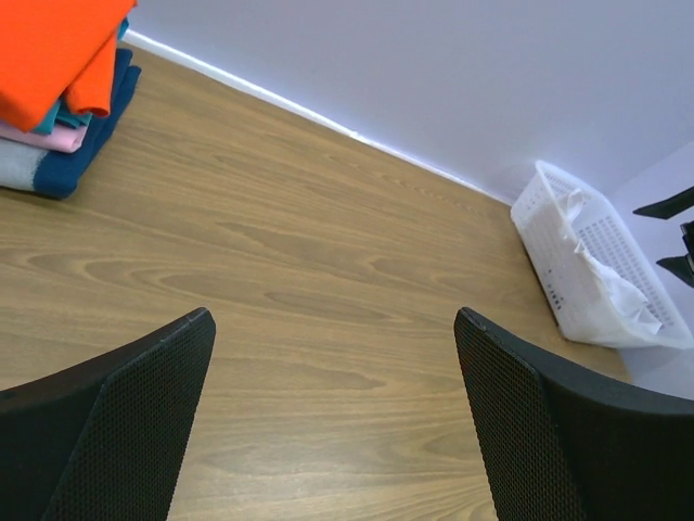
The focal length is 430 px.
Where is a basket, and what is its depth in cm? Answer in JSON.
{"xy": [587, 314], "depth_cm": 62.2}
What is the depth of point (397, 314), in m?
0.498
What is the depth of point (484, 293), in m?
0.623
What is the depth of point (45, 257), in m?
0.318
